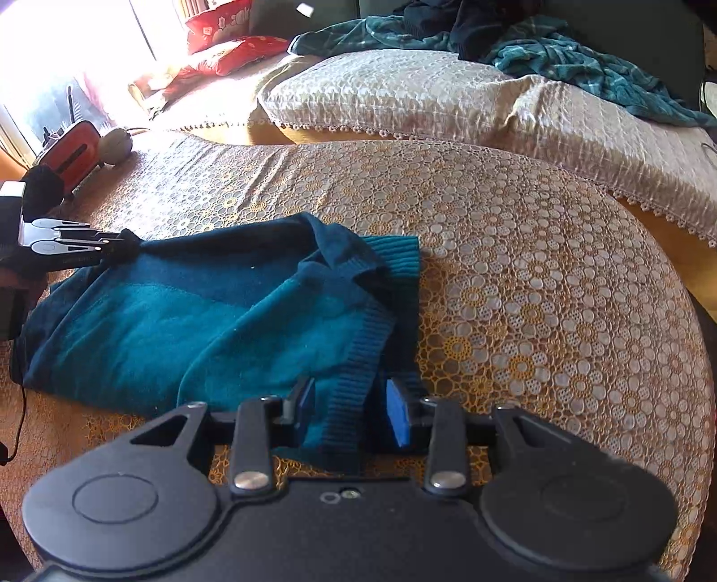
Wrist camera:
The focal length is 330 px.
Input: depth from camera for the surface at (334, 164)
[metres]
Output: 0.365
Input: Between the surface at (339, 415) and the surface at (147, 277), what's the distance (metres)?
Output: 0.259
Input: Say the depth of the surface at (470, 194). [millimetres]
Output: 300
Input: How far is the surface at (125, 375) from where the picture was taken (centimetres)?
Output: 21.0
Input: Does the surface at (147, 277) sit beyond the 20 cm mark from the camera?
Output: Yes
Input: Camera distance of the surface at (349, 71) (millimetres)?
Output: 658
